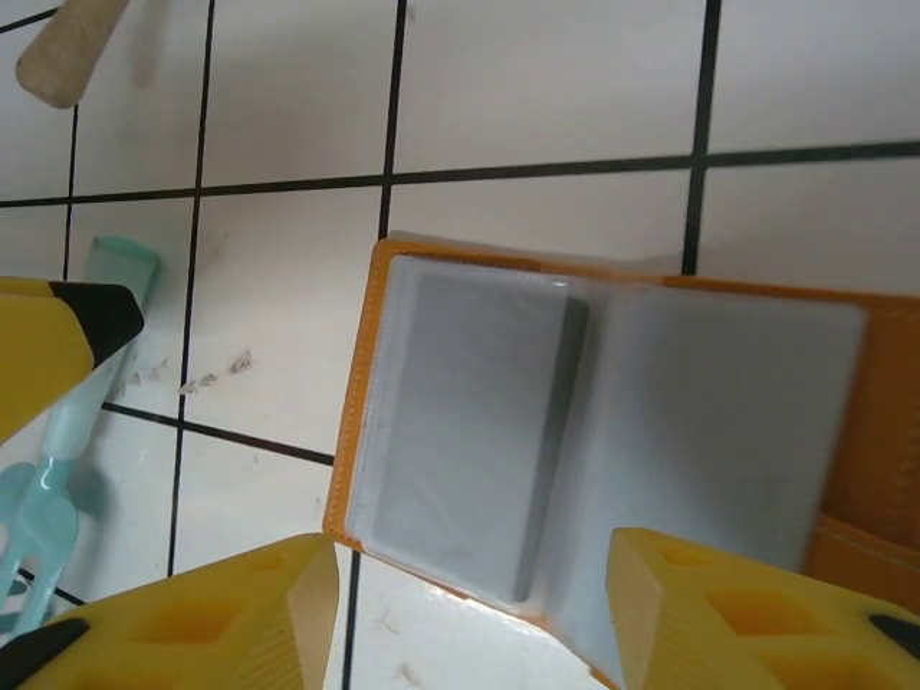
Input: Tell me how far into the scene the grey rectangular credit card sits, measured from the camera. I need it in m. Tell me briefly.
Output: The grey rectangular credit card sits about 0.164 metres away.
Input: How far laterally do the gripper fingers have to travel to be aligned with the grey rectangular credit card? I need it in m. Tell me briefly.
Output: It's 0.002 metres to the right.
